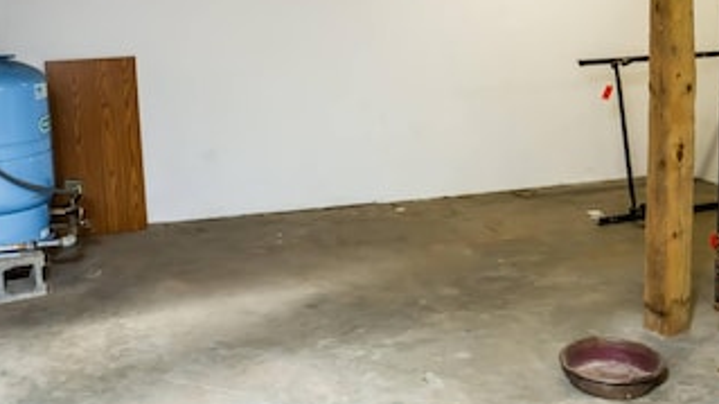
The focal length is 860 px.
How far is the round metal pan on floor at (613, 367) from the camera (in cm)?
320.5
